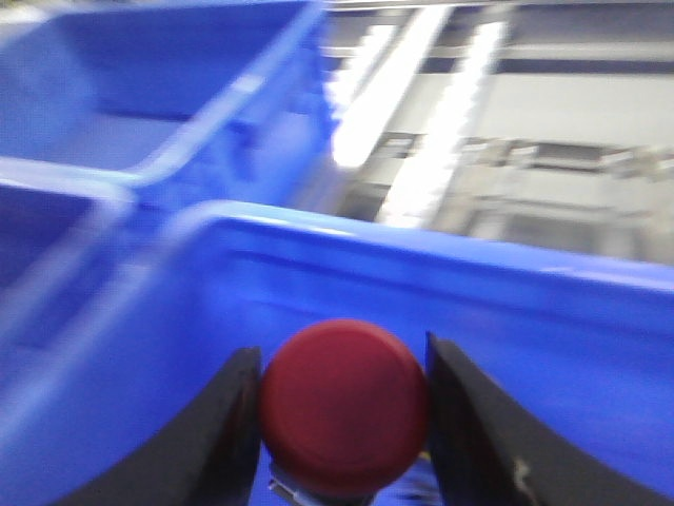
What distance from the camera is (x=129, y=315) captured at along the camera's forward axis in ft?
0.862

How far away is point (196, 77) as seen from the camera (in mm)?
673

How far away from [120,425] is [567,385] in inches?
9.63

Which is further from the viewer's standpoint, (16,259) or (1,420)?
(16,259)

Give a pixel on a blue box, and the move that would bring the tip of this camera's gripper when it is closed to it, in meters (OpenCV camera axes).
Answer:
[549,348], offset (0.112, 0.025, 0.163)

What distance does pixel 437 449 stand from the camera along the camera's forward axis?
77 mm

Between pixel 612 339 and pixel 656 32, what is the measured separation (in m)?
0.821

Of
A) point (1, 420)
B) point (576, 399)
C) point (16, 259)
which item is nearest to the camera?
point (1, 420)

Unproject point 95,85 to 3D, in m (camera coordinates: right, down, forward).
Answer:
(-0.355, -0.226, 0.751)

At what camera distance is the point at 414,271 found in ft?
0.911

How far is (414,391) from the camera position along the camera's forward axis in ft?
0.307

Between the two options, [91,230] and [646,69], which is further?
[646,69]

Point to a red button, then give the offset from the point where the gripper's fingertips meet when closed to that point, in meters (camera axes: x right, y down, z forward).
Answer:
[345, 406], offset (0.000, -0.001, -0.019)

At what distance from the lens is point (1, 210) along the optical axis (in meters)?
0.390

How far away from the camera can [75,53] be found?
2.350 feet

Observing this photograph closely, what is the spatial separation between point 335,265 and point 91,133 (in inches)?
23.94

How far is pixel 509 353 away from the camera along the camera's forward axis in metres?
0.294

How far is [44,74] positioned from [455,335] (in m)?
0.669

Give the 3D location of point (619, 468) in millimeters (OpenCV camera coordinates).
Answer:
(175, 142, 327)
